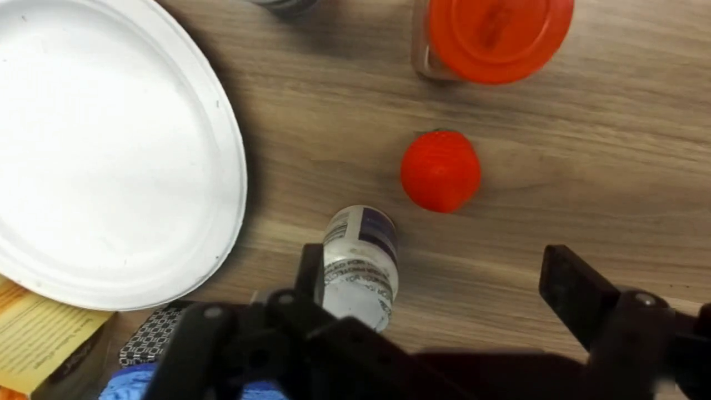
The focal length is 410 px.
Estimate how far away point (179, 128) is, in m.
0.252
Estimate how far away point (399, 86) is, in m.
0.236
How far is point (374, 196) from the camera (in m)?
0.259
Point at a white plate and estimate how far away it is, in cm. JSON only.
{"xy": [111, 161], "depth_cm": 26.3}
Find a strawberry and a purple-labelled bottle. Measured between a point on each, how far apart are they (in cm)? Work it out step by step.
Strawberry: pixel (440, 171), depth ~ 20.6 cm
Purple-labelled bottle: pixel (361, 263), depth ~ 19.4 cm
Gap in the image plane ~ 6.0 cm
Depth gap = 20.6 - 19.4 = 1.2 cm
Total distance = sqrt(gap in the image plane**2 + depth gap**2) = sqrt(6.0**2 + 1.2**2) = 6.1 cm
